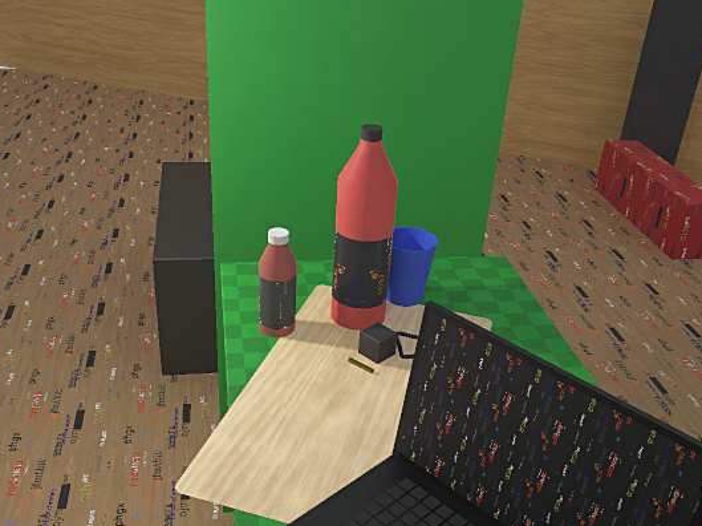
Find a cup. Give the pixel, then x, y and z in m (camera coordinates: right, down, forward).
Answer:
(410,264), at (0.095, 0.004, 1.234)

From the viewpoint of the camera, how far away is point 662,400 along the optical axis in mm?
2363

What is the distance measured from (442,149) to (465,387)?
742mm

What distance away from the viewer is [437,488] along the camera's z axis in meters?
0.900

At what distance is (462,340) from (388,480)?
199mm

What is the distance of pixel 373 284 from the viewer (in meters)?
1.176

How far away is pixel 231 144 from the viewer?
1426 mm

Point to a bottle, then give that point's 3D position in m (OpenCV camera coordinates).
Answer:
(278,286), at (-0.107, 0.034, 1.137)

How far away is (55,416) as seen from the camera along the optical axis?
6.993ft

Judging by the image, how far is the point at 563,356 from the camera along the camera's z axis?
1181 mm

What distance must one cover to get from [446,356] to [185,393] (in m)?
1.537

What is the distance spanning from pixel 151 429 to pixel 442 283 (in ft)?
3.639

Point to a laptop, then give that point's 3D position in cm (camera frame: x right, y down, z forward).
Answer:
(499, 514), at (16.4, 27.8, 84.6)

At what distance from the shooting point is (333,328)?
121.0 cm

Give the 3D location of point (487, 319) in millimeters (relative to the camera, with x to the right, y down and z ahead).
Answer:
(222, 92, 1262)

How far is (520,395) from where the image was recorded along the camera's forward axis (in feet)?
2.628

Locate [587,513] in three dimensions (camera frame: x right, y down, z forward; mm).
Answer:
(237, 251, 769)
